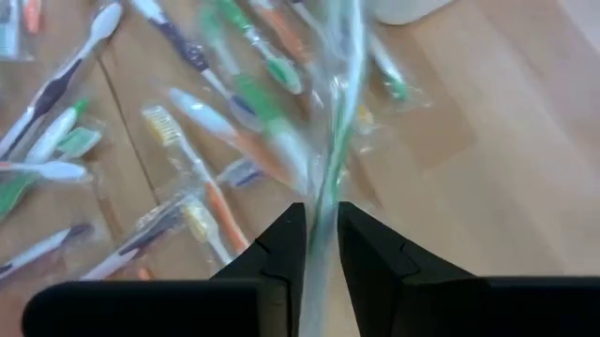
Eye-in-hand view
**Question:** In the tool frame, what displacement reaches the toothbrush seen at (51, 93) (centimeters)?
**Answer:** 20.7 to the left, 2.5 up and 14.9 forward

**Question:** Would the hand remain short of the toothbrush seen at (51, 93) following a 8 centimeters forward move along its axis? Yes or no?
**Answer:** Yes

